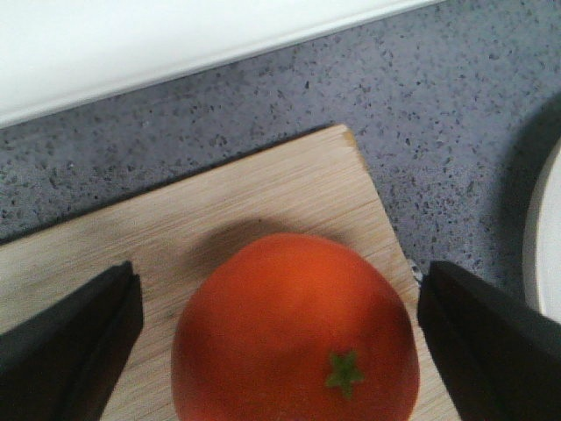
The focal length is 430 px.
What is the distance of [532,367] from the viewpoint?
67mm

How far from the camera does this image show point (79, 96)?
0.516 ft

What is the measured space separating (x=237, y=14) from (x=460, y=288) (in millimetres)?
145

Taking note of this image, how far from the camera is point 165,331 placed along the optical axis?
14.8cm

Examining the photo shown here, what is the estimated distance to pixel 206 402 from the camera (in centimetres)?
9.8

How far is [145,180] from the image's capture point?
0.546ft

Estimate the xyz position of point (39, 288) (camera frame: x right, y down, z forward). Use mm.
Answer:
(-78, 31, 140)

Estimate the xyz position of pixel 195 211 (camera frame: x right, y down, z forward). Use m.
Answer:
(-0.031, 0.007, 0.155)

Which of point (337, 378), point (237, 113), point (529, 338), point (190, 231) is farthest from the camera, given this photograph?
point (237, 113)

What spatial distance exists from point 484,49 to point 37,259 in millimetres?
218

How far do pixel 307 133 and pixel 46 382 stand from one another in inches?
5.47

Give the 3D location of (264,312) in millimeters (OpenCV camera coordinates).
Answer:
(-4, 29, 103)

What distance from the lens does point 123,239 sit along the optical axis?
148mm

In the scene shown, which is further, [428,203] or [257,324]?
[428,203]

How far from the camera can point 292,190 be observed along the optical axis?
0.541 feet

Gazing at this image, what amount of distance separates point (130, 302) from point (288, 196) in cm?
7.9

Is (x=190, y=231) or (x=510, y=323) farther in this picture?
(x=190, y=231)

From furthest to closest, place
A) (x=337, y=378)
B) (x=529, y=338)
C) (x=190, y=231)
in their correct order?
(x=190, y=231)
(x=337, y=378)
(x=529, y=338)

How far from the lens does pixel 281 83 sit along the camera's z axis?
0.614ft

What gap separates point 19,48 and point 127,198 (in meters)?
0.068

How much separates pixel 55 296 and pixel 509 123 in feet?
0.693

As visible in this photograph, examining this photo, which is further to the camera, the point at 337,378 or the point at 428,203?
the point at 428,203

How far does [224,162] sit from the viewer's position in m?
0.175
